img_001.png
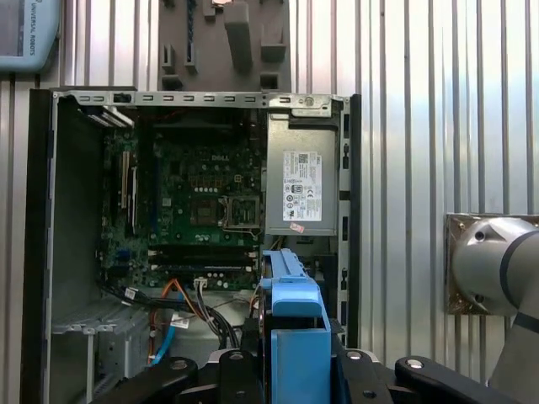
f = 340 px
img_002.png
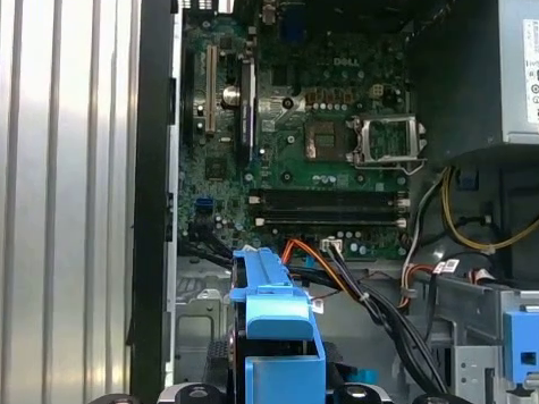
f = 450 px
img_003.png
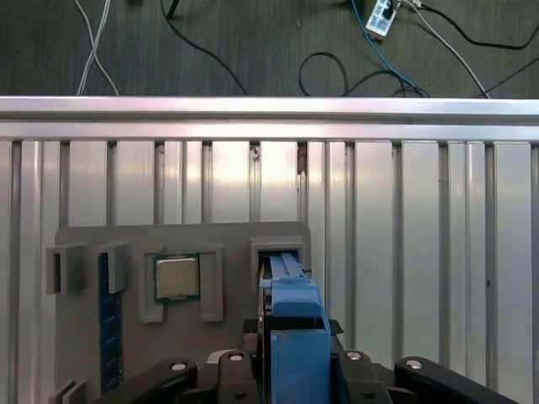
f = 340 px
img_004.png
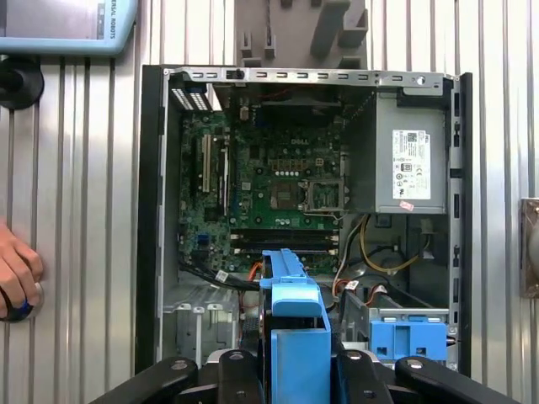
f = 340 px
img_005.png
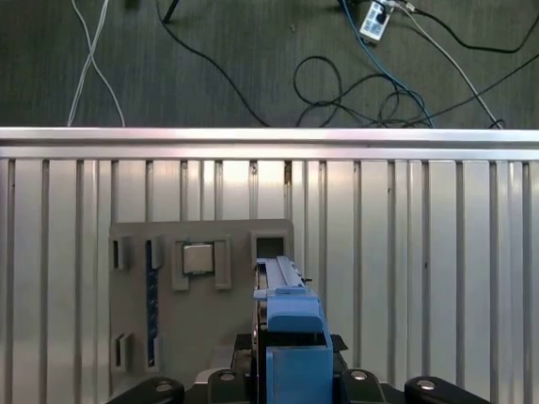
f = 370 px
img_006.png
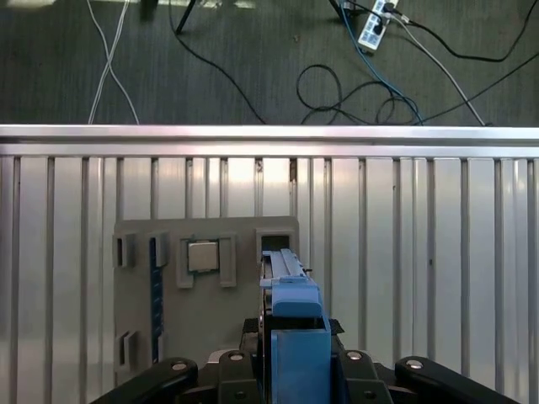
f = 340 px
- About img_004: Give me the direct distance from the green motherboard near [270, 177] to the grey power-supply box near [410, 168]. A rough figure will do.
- Approximately 21 cm.
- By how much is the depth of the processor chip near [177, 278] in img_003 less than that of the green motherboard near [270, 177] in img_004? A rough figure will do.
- 25 cm.
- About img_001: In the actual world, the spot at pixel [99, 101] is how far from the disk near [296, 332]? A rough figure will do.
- Approximately 34 cm.
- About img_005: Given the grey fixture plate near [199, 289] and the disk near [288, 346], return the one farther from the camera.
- The grey fixture plate.
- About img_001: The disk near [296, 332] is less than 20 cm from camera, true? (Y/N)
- Y.
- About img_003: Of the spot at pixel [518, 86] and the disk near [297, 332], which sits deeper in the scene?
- The spot at pixel [518, 86].
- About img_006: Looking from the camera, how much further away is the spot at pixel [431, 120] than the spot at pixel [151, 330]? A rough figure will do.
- Approximately 89 cm.
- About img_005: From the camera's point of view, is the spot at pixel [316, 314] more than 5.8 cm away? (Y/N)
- Y.
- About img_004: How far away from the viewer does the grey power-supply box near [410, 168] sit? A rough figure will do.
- Approximately 37 cm.
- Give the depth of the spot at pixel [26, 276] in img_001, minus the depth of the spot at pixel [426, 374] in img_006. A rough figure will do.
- 25 cm.
